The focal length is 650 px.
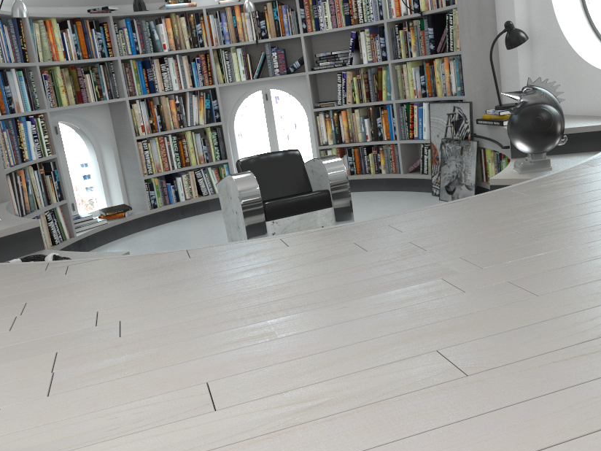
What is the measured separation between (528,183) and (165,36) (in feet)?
15.0

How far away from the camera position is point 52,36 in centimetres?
554

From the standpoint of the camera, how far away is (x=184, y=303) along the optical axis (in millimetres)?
1895

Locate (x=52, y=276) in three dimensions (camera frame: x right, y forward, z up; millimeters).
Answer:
(-912, 2410, -188)

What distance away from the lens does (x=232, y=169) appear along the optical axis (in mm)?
7118

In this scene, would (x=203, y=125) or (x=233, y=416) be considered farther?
(x=203, y=125)

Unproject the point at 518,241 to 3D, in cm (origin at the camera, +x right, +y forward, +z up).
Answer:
(68, 200, -5)

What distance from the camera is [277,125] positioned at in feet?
105

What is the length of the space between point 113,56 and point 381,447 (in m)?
5.70

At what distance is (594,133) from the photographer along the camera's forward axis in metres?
4.19

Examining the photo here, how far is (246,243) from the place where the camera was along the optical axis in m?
2.48

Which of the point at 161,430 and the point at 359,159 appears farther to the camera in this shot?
the point at 359,159

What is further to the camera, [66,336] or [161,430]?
[66,336]

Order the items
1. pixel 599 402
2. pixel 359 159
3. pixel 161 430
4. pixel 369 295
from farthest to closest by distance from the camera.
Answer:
1. pixel 359 159
2. pixel 369 295
3. pixel 161 430
4. pixel 599 402

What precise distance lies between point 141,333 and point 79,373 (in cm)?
22

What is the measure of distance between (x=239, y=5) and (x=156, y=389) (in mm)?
5752

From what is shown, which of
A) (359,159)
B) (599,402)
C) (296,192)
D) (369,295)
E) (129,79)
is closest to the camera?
(599,402)

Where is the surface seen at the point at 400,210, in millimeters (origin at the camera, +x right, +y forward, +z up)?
(871, 5630, 131)

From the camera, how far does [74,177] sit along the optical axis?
25.8 meters

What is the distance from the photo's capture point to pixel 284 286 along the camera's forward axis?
1.92m

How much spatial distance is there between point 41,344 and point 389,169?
200 inches

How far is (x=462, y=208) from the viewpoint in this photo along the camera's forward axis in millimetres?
2524

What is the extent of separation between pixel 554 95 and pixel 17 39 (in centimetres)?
411
